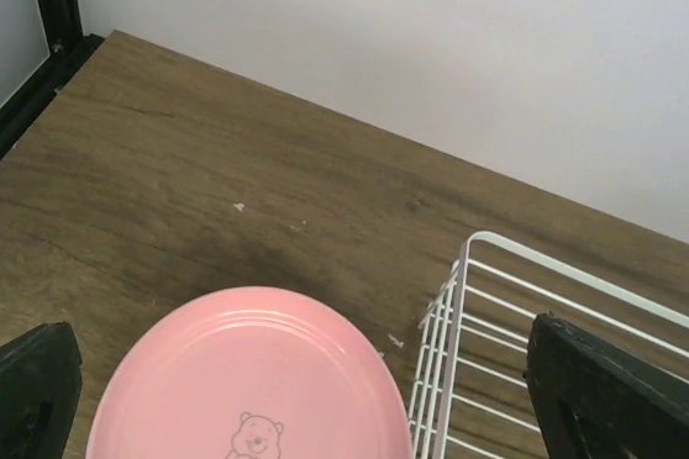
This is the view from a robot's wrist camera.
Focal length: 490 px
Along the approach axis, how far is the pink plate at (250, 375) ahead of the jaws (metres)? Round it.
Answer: 0.17 metres
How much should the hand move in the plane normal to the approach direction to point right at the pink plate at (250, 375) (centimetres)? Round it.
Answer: left 4 centimetres and down 19 centimetres
